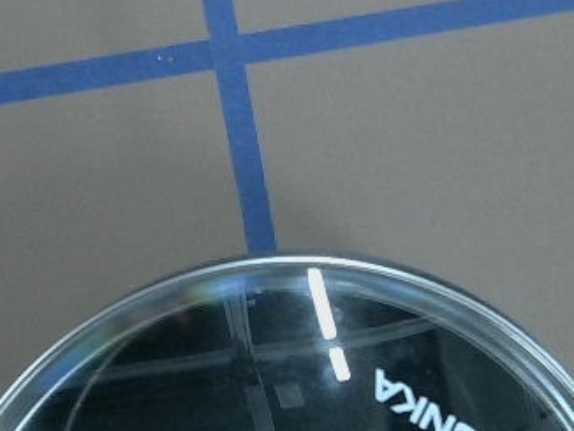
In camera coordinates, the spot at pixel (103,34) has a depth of 10.8 inches.
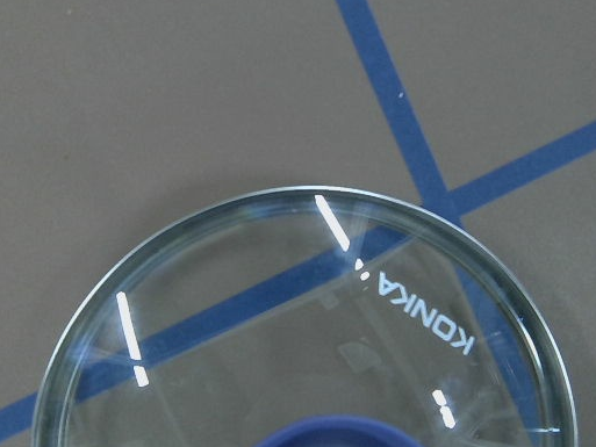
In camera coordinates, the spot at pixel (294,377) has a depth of 7.4 inches.
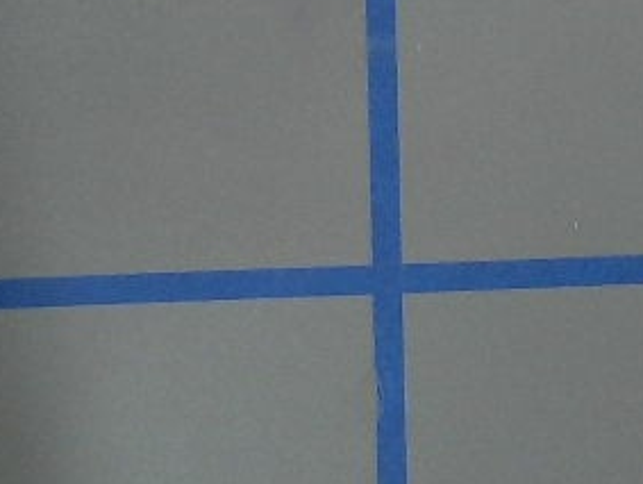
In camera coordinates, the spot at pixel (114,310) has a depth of 13.3 inches.
